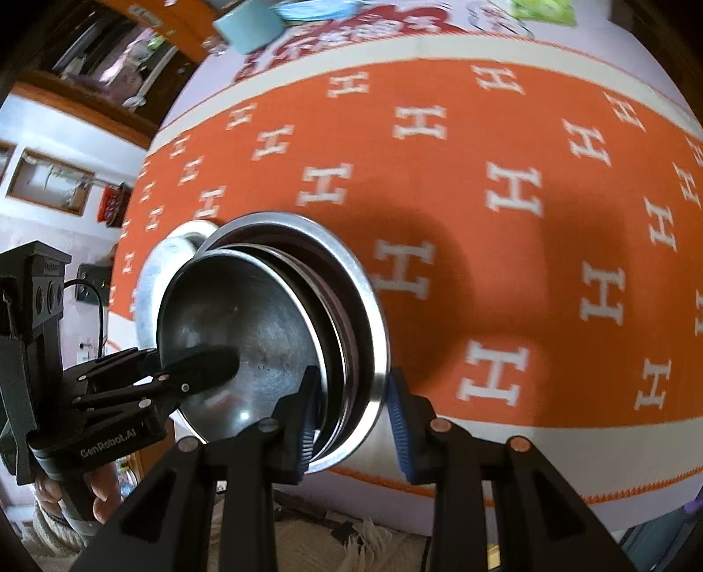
Measured in 3D, the distance from the point at (279, 335) to the point at (197, 353) is 5.4 cm.
As far as I can tell, the point at (308, 490) is 20.7 cm from the camera.
In this image, the depth of the point at (286, 461) is roughly 6.1 cm.
Comparing the point at (272, 229) and the point at (499, 145), the smaller distance from the camera belongs to the point at (272, 229).
Seen from the camera, the point at (279, 335) lies at a depth of 14.1 cm.
The vector from the point at (286, 461) to the point at (527, 179) has a length of 24.6 cm.
